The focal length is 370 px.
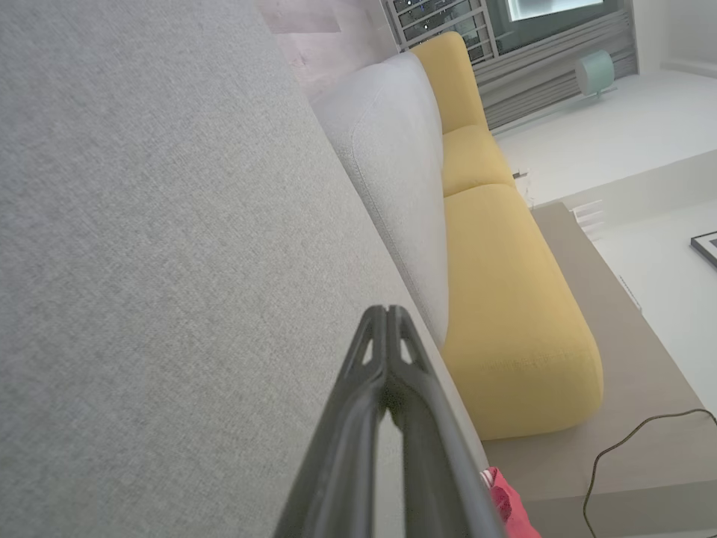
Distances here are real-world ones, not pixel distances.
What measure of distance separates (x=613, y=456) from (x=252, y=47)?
41.95 inches

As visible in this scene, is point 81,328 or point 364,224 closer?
point 81,328

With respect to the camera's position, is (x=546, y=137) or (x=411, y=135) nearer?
(x=411, y=135)

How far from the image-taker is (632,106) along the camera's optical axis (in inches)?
93.85

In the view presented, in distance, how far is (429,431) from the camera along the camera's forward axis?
0.214ft

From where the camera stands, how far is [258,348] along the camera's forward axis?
216mm

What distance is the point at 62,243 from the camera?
142 mm

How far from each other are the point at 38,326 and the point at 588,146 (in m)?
2.709

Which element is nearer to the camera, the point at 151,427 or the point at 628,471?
the point at 151,427

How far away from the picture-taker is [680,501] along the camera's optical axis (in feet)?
2.358

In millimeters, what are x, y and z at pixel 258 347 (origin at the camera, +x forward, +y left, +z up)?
(216, 58, -46)

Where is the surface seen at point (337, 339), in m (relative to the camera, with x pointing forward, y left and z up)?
(0.293, 0.016, -0.056)

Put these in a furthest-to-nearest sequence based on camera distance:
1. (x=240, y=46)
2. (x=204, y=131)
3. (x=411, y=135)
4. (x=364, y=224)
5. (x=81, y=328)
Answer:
1. (x=411, y=135)
2. (x=364, y=224)
3. (x=240, y=46)
4. (x=204, y=131)
5. (x=81, y=328)

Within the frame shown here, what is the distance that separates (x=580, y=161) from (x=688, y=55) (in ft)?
5.239

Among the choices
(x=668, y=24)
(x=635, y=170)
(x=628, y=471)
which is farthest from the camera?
(x=668, y=24)

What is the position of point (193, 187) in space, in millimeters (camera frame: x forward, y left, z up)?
(207, 92, 46)

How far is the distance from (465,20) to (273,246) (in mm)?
3708

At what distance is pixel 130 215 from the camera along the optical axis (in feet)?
0.555

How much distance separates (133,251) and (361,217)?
30.1cm

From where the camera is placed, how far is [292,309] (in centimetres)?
25.2

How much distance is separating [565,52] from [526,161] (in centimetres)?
137.7

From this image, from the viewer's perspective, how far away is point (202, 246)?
200mm

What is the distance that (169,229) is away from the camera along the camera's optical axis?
185 millimetres
